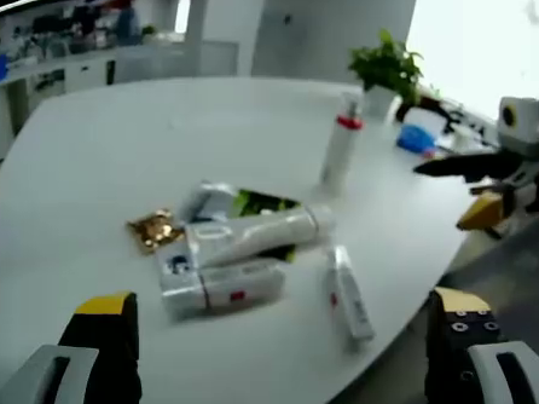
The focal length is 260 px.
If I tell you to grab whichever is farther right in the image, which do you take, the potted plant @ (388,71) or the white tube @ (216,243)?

The potted plant.

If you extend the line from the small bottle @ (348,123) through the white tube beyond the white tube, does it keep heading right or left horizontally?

Left.

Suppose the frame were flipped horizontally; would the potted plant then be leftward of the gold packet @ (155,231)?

Yes.

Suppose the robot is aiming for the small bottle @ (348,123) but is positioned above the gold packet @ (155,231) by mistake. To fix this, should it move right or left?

Right.

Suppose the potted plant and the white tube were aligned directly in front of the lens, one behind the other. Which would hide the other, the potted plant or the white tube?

The white tube.

